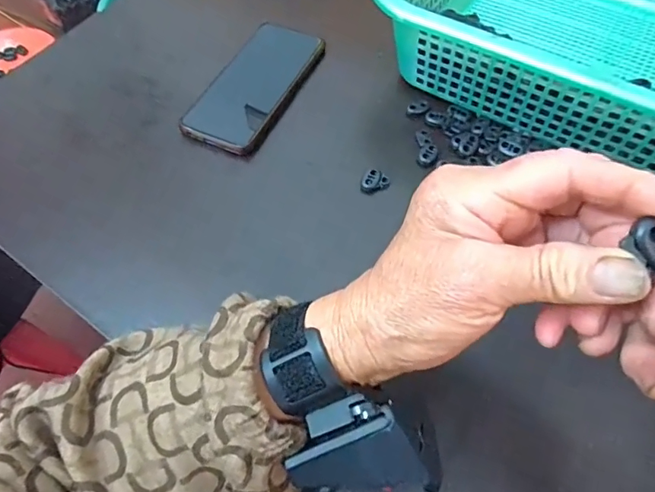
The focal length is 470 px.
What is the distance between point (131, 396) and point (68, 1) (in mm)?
762

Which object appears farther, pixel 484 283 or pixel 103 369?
pixel 103 369

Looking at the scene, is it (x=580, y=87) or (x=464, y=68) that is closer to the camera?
(x=580, y=87)

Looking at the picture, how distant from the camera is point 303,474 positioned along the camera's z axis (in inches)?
9.67

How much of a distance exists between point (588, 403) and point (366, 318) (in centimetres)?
18.9

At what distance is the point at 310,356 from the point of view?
220mm

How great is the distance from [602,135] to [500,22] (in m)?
0.195

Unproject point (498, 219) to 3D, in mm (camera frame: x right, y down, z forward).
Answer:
(68, -11, 187)

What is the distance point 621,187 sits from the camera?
17.2cm

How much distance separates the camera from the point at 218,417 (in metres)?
0.227

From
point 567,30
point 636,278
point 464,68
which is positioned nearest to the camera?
point 636,278

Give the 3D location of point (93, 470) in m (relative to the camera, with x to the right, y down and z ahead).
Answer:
(-0.120, 0.114, 0.244)

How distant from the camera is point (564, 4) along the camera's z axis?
0.490m

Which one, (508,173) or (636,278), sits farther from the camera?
(508,173)

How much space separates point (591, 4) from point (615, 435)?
43.2cm

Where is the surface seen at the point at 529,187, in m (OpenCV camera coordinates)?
(0.078, -0.023, 0.182)

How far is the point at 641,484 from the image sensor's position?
27.6 centimetres

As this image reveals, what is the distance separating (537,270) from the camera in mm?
179

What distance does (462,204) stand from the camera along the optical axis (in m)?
0.188

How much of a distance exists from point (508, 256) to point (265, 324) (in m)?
0.122

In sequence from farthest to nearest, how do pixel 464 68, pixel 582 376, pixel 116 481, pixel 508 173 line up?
pixel 464 68
pixel 582 376
pixel 116 481
pixel 508 173

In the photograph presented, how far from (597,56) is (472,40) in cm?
19.1

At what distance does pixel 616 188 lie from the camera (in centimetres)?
17.2
